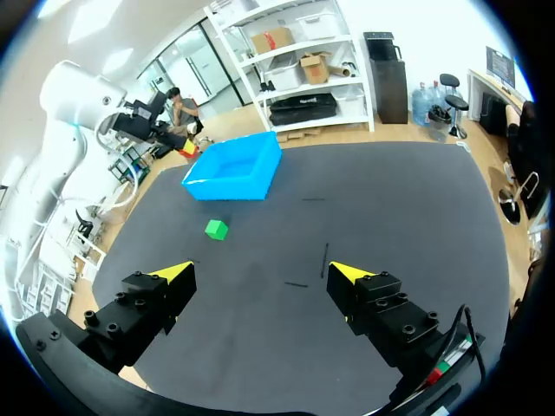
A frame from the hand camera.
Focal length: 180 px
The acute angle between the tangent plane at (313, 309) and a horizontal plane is 0 deg.
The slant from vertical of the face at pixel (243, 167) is 86 deg.
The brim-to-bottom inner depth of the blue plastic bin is 72mm.
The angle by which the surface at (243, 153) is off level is 85 deg.
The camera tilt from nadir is 44 deg.
